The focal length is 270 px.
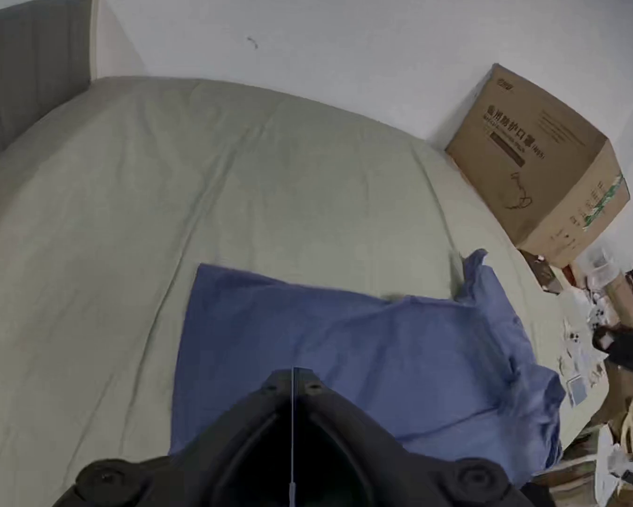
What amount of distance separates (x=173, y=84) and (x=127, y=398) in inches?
35.36

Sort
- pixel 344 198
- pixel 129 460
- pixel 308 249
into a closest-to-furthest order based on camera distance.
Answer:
pixel 129 460
pixel 308 249
pixel 344 198

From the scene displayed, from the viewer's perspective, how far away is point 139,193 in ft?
1.118

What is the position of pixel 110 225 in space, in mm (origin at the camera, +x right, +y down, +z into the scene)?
(-275, -40, 287)

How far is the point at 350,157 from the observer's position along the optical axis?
0.639 metres

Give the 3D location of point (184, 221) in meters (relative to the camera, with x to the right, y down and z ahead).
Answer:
(-0.181, -0.046, 0.338)

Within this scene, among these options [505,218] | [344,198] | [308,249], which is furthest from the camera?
[505,218]

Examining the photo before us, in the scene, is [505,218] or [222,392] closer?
[222,392]

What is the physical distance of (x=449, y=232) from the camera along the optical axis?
58.1cm

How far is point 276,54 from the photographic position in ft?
2.464

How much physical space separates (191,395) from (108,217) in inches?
10.52

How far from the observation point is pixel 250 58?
2.445 feet

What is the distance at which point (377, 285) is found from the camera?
388mm

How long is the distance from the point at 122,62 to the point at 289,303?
1045mm

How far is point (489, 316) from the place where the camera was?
1.377ft

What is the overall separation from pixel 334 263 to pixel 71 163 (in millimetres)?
503

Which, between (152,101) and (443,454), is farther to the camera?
(152,101)

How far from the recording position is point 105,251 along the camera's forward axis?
0.262 meters

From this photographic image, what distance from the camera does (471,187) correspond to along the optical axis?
896mm

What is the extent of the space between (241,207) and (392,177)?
0.417 metres

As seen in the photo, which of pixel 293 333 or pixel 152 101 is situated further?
pixel 152 101

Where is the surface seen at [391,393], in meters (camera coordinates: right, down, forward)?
(0.091, 0.162, 0.278)

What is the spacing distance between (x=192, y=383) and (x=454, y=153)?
4.195ft
